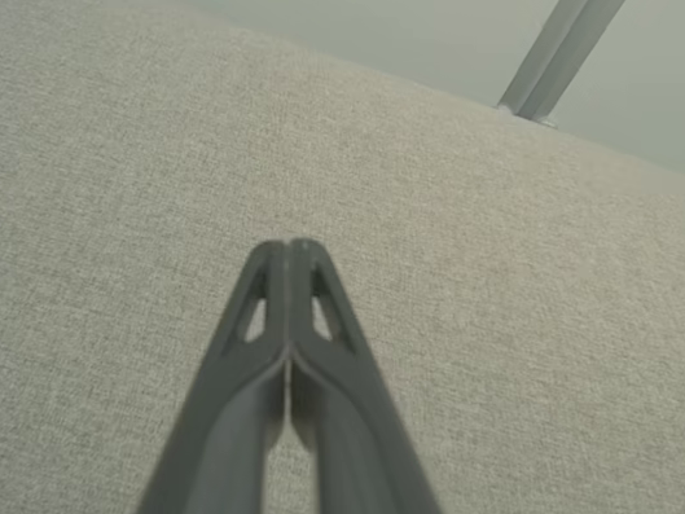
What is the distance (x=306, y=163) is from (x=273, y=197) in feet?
0.124

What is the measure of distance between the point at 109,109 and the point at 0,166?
0.068m

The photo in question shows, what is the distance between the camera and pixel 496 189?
365mm

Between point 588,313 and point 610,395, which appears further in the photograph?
point 588,313

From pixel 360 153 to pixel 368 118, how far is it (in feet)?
0.151

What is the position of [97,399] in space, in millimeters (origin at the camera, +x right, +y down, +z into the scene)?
(-77, 45, 193)

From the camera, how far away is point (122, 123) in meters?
0.291

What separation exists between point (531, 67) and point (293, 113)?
519 millimetres

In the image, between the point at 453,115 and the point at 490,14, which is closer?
the point at 453,115

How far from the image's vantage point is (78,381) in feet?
0.640

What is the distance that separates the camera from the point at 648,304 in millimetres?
331

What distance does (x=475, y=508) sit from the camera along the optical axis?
0.715 feet

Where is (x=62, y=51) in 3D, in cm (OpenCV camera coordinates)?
(-15.0, -11.2, 32.1)

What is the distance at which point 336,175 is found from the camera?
31.8 centimetres

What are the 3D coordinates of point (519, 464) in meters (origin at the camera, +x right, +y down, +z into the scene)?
(0.062, 0.073, 0.235)

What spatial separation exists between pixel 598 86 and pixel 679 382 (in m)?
0.601

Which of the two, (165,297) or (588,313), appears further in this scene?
(588,313)

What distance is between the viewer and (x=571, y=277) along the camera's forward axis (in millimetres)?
324

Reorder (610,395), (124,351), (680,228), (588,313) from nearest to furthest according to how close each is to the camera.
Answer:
(124,351)
(610,395)
(588,313)
(680,228)

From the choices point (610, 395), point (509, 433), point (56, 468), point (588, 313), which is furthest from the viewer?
point (588, 313)

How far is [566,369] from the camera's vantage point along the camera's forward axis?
27.6 centimetres

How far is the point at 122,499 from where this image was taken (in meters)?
0.178

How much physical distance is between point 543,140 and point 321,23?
1.234ft
